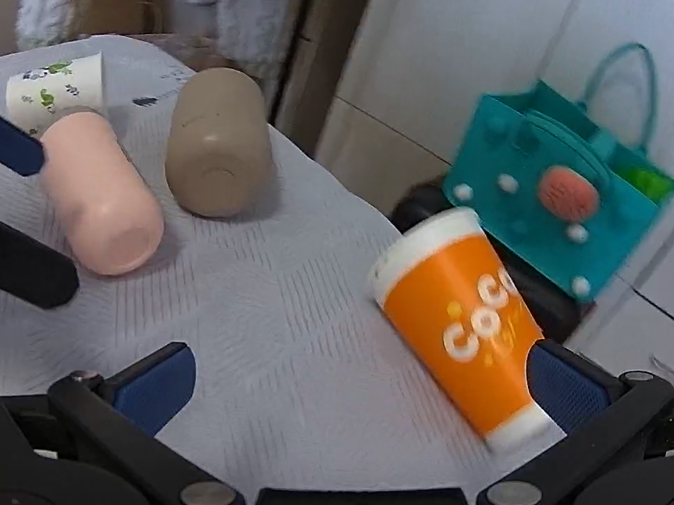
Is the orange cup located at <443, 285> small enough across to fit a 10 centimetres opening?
Yep.
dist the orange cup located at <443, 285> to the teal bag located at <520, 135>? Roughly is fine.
44 centimetres.
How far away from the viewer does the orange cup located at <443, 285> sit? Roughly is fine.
29 centimetres.
